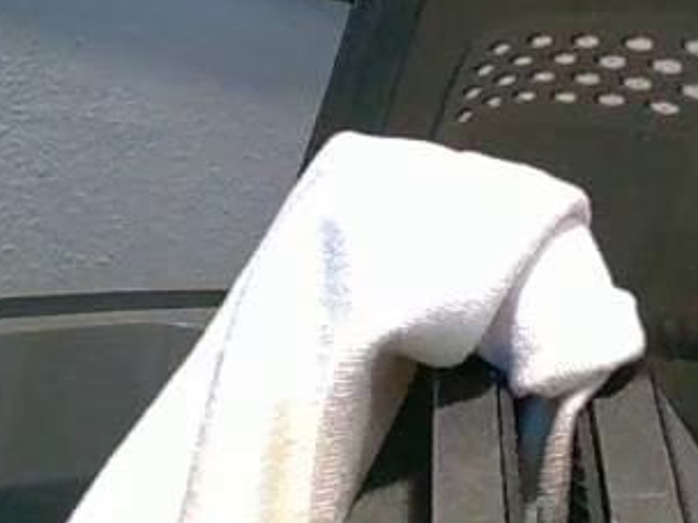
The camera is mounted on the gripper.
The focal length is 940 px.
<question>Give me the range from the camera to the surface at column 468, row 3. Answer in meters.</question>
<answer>0.357 meters</answer>
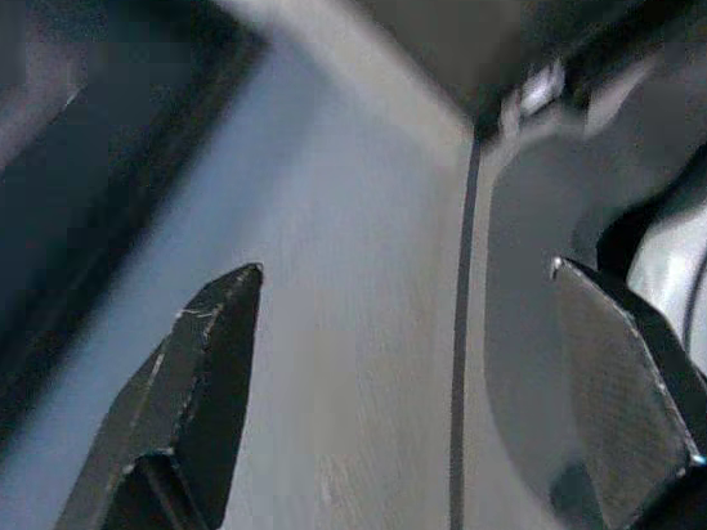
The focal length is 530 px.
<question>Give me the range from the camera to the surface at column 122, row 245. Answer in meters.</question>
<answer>0.347 meters</answer>
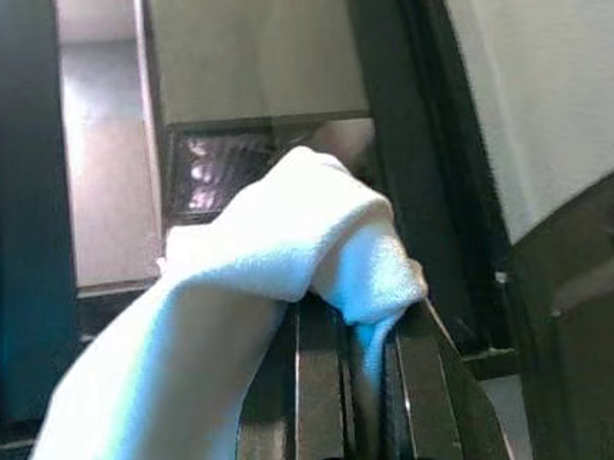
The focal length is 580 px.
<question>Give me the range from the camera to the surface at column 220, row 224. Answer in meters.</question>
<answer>0.089 meters</answer>
